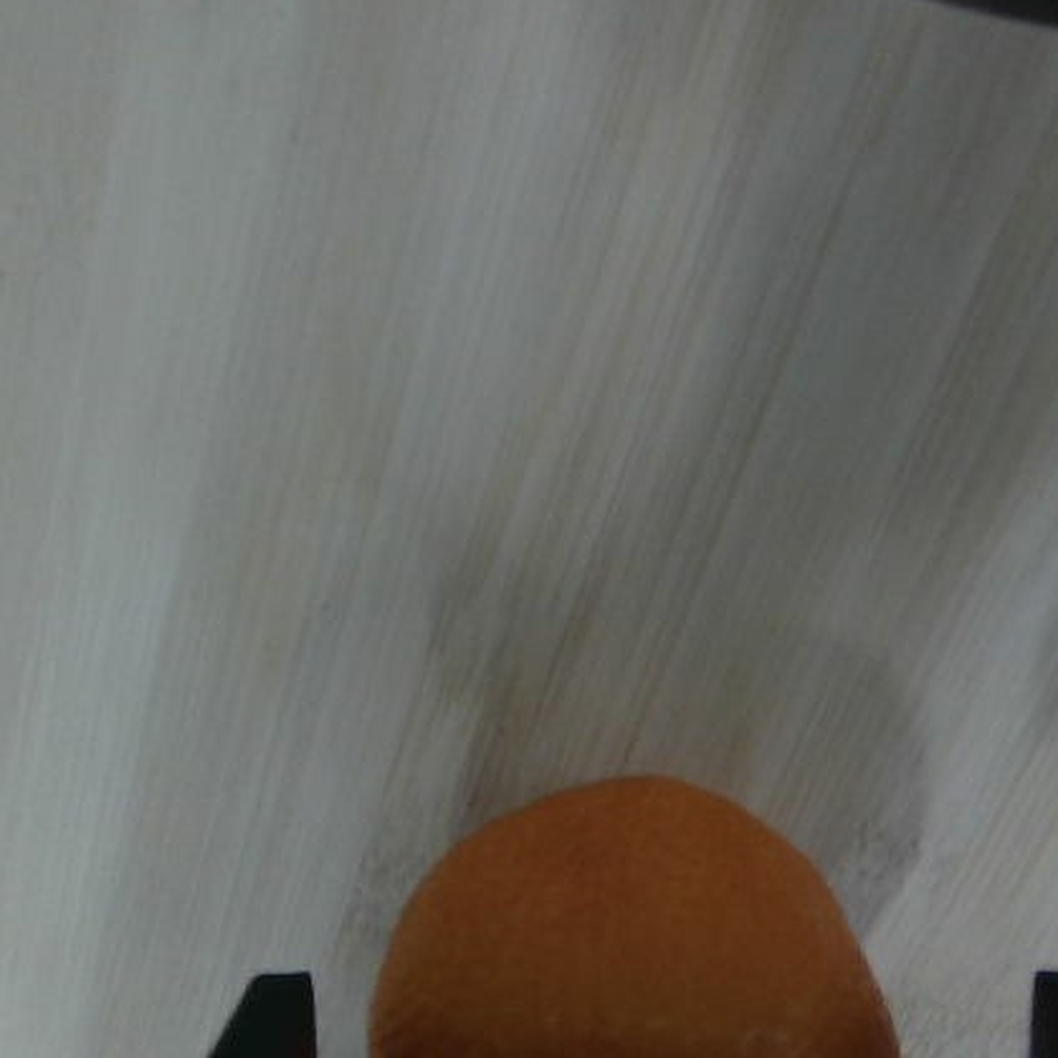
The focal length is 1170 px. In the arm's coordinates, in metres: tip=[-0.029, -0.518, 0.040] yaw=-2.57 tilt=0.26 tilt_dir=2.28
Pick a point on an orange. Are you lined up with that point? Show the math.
Orange: at (628, 995)
Where the gripper would land: (638, 855)
Offset right in the picture ≈ -0.006 m
Offset up in the picture ≈ 0.019 m (measured parallel to the ground, though from here the point appears below the landing spot)
Picture right, in the arm's axes = (cos(yaw), sin(yaw)) = (cos(-2.57), sin(-2.57)) = (-0.841, -0.541)
Picture up, in the arm's axes = (-sin(yaw), cos(yaw)) = (0.541, -0.841)
Move = offset right × picture right + offset up × picture up = -0.006 × (-0.841, -0.541) + 0.019 × (0.541, -0.841) = (0.015, -0.013) m
Target = tip + move = (-0.029, -0.518) + (0.015, -0.013) = (-0.014, -0.531) m
Distance to move = √(0.015² + (-0.013)²) = 0.01985 m
Lined up (within 0.02 m)? 0.01985 < 0.02, so yes
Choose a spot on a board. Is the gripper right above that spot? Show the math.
Board: at (388, 408)
Where the gripper would land: (638, 855)
Offset right in the picture ≈ -0.035 m
Offset up in the picture ≈ 0.076 m
Picture right, in the arm's axes = (cos(yaw), sin(yaw)) = (cos(-2.57), sin(-2.57)) = (-0.841, -0.541)
Picture up, in the arm's axes = (-sin(yaw), cos(yaw)) = (0.541, -0.841)
Move = offset right × picture right + offset up × picture up = -0.035 × (-0.841, -0.541) + 0.076 × (0.541, -0.841) = (0.071, -0.045) m
Target = tip + move = (-0.029, -0.518) + (0.071, -0.045) = (0.042, -0.563) m
Distance to move = √(0.071² + (-0.045)²) = 0.084 m
Lined up (within 0.02 m)? 0.084 ≥ 0.02, so no
